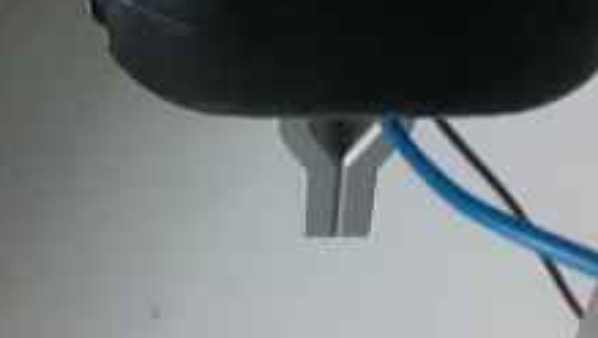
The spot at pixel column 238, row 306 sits 127 centimetres from the camera.
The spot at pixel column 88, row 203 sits 160 centimetres from the camera.
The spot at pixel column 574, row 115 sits 114 centimetres from the camera.
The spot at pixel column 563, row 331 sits 100 centimetres from the camera.
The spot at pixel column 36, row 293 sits 153 centimetres from the camera.
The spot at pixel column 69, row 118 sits 179 centimetres from the camera.
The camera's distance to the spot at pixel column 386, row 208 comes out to 123 centimetres.
